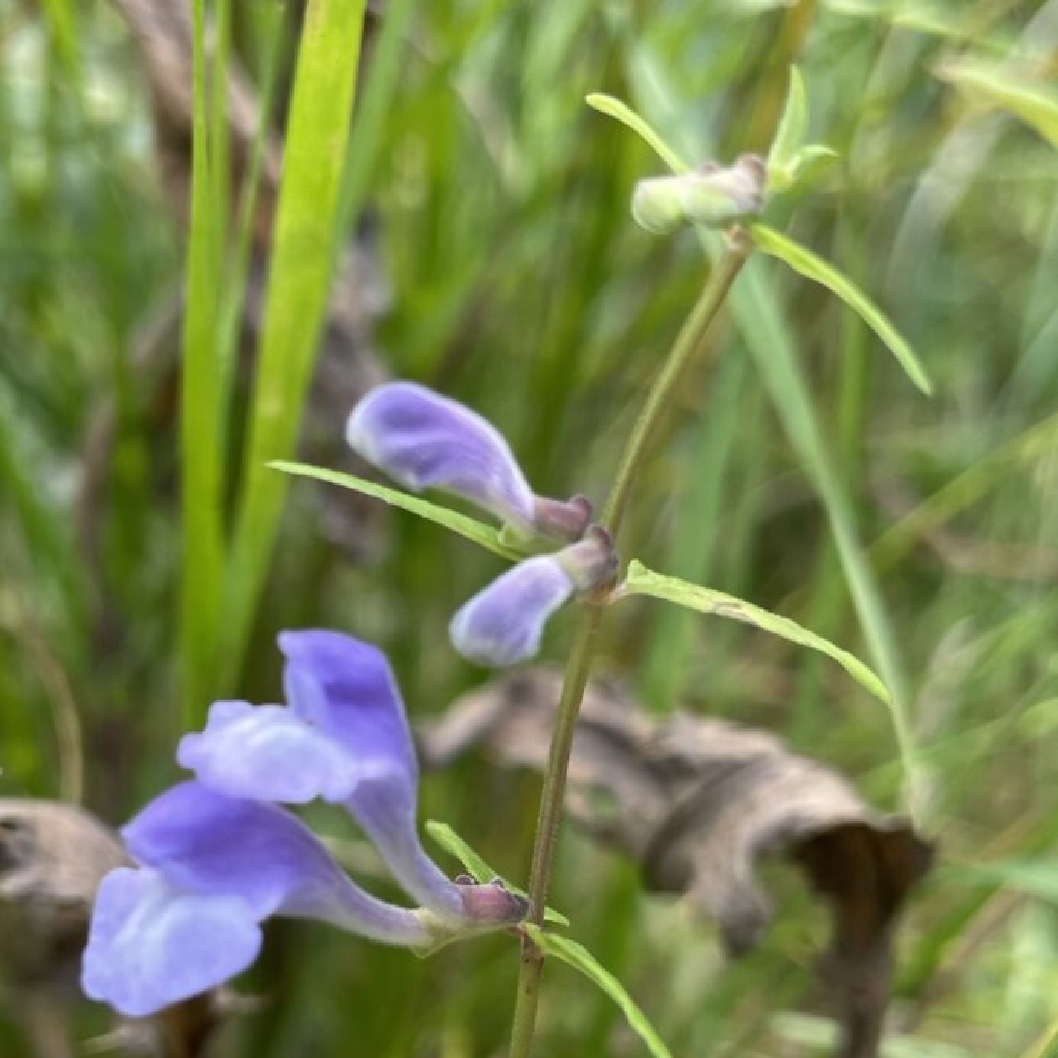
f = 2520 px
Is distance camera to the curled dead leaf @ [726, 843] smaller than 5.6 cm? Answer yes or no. No.
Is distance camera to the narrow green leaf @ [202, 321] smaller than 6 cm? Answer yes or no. No.
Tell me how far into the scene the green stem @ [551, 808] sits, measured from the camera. 9.2 cm.
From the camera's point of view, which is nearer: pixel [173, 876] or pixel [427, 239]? Pixel [173, 876].
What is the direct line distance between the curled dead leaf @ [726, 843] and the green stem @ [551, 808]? 4.2 cm.
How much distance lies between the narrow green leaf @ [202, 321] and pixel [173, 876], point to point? 3.1 cm.
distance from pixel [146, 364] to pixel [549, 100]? 4.4 cm.
